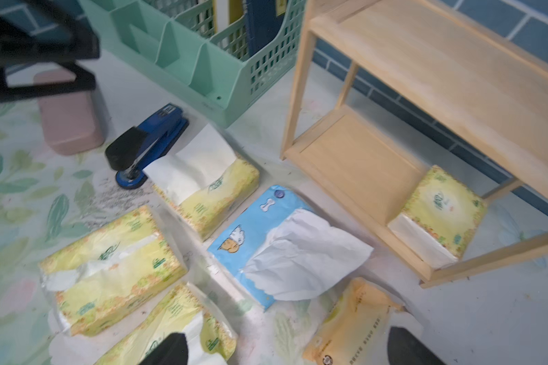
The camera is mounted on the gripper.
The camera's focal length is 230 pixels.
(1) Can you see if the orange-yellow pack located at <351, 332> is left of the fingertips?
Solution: No
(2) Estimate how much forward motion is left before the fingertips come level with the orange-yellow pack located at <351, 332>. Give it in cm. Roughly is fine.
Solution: 13 cm
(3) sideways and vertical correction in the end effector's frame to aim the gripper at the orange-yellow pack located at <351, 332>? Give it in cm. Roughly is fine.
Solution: Right: 8 cm, down: 16 cm
